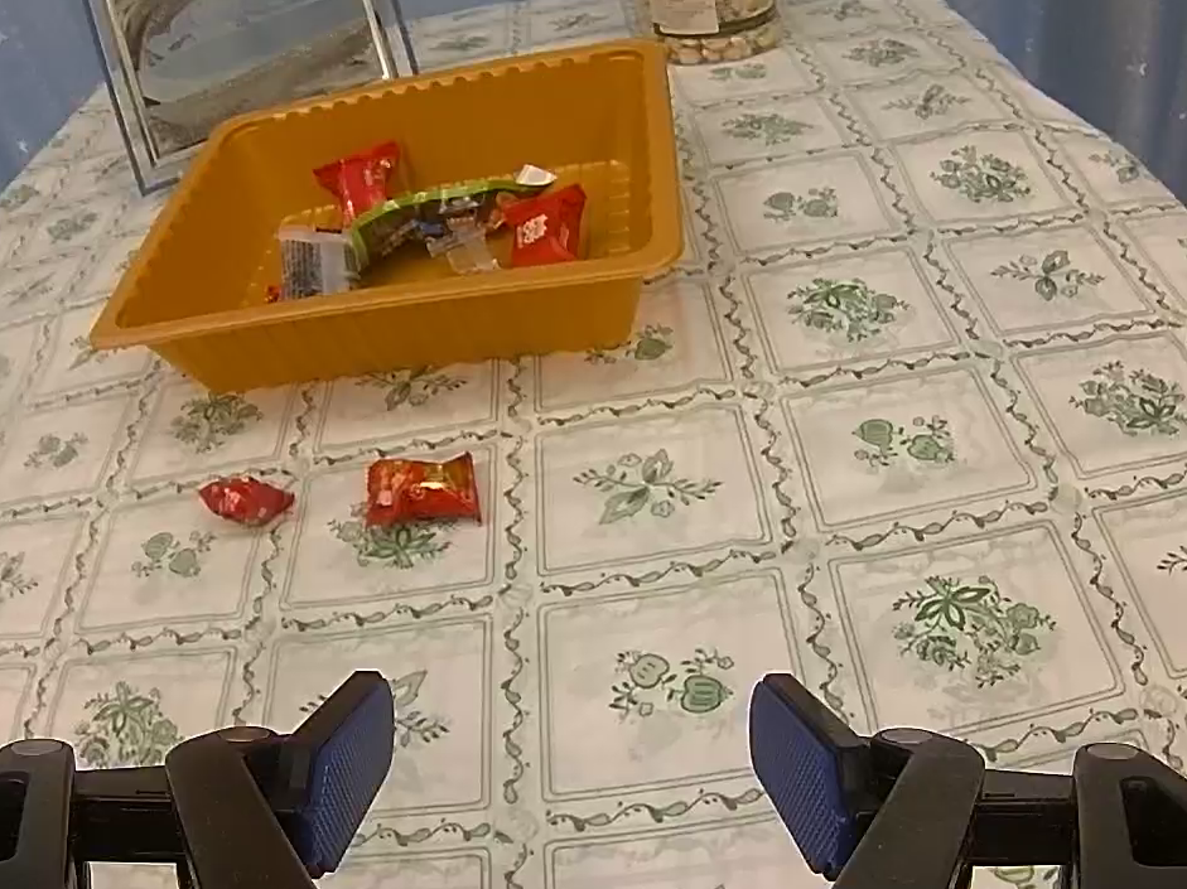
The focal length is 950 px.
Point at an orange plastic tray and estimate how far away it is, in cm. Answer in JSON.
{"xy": [584, 115], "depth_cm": 50.1}
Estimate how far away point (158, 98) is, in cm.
58.8
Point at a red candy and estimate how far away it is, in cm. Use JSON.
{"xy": [360, 183], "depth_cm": 49.1}
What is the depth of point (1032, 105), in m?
0.488
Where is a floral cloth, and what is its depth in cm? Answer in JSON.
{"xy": [955, 433], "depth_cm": 34.1}
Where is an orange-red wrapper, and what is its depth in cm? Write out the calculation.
Pixel: (401, 489)
Edges: (367, 493), (476, 486)
Span in pixels = sqrt((476 - 367)^2 + (493 - 486)^2) = 109 px
True span ≈ 4.3 cm
Depth = focal length * true span / span in pixels = 950 * 4.3 / 109 = 37.5 cm
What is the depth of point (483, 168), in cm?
52.6
